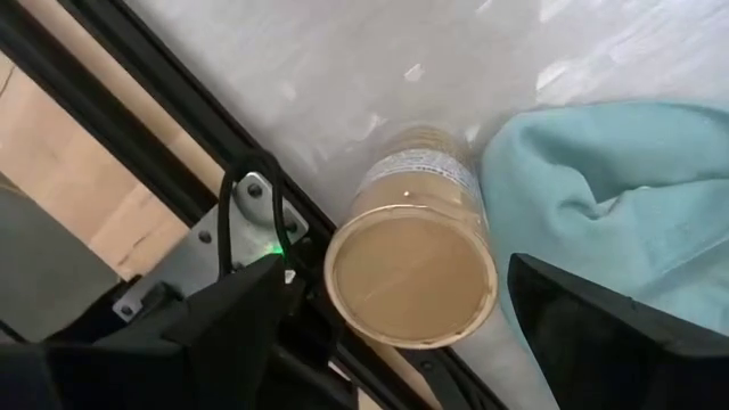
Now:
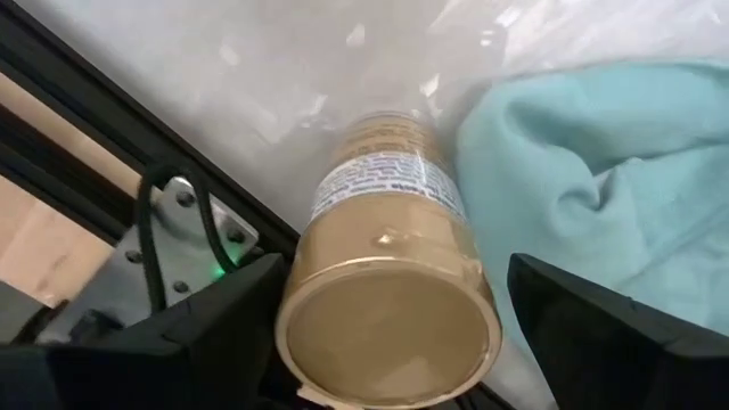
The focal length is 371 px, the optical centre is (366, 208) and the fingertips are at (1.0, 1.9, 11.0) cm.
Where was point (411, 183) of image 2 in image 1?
[433, 167]
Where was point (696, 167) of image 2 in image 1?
[698, 197]
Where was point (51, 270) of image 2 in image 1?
[133, 247]
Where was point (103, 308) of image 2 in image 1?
[171, 281]
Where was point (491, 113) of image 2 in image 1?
[510, 133]
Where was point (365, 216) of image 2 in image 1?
[394, 184]
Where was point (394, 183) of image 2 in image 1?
[419, 166]
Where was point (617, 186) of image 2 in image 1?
[621, 206]
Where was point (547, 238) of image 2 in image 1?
[550, 243]
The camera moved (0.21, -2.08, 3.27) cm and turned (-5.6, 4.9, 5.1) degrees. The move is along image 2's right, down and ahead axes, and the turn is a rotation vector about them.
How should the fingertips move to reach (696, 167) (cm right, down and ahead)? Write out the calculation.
In image 1: (698, 197)
Lens distortion: small
Without the rotation = (698, 197) rotated by (5.6, -4.9, -5.1) degrees = (644, 136)
Shift in x = 644 - 696 = -52 px
Pixels from centre = 644 - 366 = 278 px
Depth = (focal length * move right - pixels from centre * move ahead) / shift = (371 * 0.21 - 278 * 3.27) / (-52) = (77.91 - 909.06) / (-52) = -831.15 / (-52) = 16.0 cm
Right of the camera ~ 14.5 cm
Down from the camera ~ -1.8 cm
From the fingertips = (right, down, depth) - fingertips = (14.5, -1.8, 16.0) - (1.0, 1.9, 11.0) = (13.5, -3.7, 5.0) cm
Between the fingers? no
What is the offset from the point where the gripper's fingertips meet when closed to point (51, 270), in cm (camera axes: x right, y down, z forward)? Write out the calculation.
In image 1: (133, 247)
Lens distortion: small
Without the rotation = (133, 247) rotated by (5.6, -4.9, -5.1) degrees = (92, 235)
Shift in x = 92 - 51 = 41 px
Pixels from centre = 92 - 366 = -274 px
Depth = (focal length * move right - pixels from centre * move ahead) / shift = (371 * 0.21 - (-274) * 3.27) / 41 = (77.91 - (-895.98)) / 41 = 973.89 / 41 = 23.8 cm
Right of the camera ~ -20.5 cm
Down from the camera ~ 4.0 cm
From the fingertips = (right, down, depth) - fingertips = (-20.5, 4.0, 23.8) - (1.0, 1.9, 11.0) = (-21.5, 2.1, 12.8) cm
Between the fingers? no
